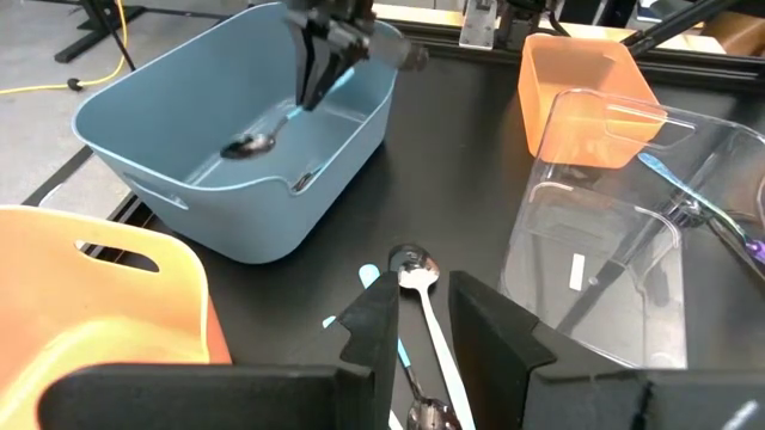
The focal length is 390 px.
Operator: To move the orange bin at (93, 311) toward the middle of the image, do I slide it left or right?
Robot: right
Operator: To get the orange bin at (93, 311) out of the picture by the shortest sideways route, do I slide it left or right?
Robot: left
